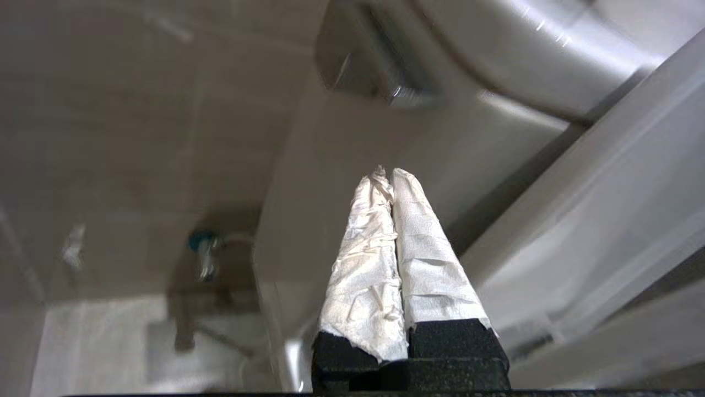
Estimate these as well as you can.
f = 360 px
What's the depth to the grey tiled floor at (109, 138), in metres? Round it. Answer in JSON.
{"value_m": 0.41}
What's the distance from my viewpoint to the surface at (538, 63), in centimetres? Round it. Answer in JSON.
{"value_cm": 15}
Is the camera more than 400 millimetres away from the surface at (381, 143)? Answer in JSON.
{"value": false}
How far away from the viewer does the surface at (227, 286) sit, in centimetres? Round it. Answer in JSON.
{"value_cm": 78}
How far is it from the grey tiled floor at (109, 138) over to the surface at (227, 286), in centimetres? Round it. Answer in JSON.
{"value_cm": 45}
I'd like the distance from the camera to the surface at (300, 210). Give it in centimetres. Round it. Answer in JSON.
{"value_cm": 31}
